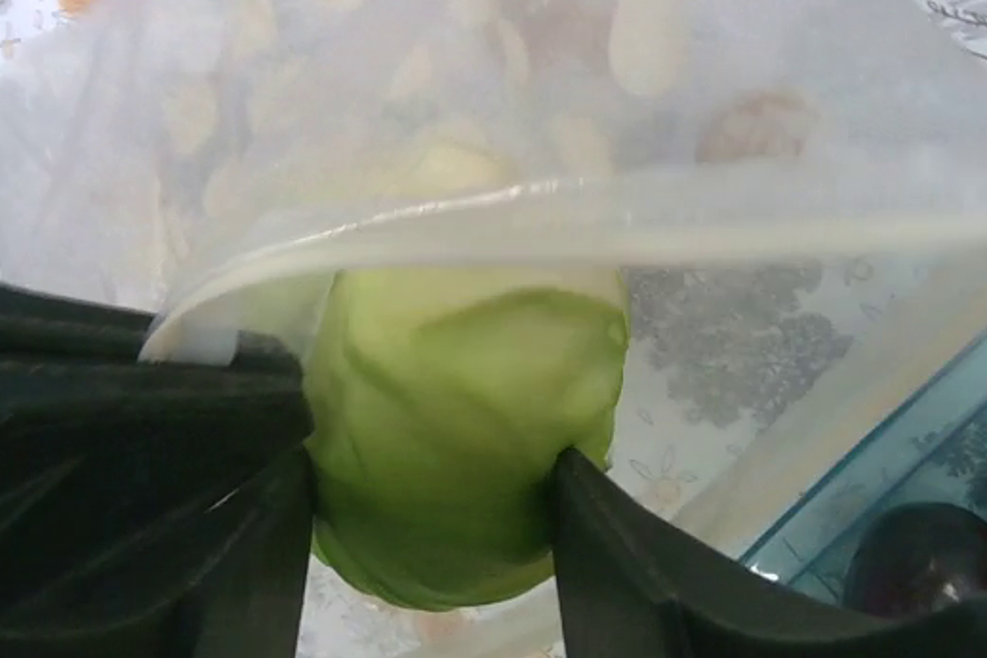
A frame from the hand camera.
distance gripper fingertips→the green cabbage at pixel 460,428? 2.9 cm
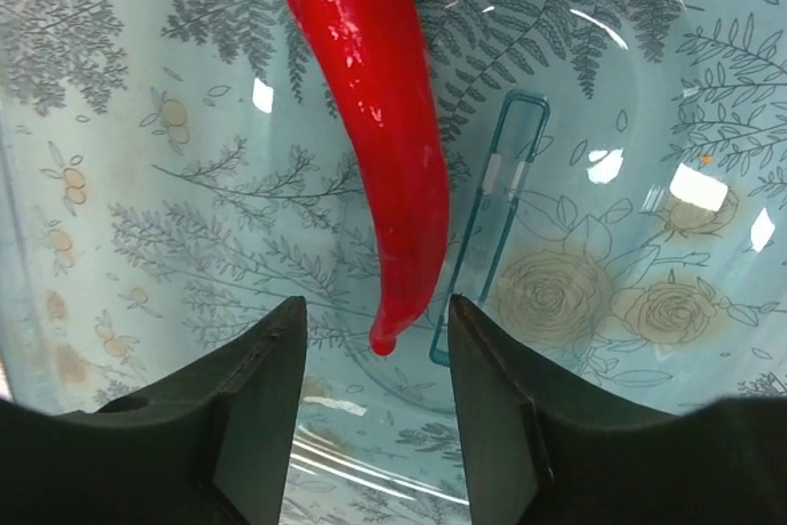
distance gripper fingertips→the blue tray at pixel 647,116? 9.8 cm
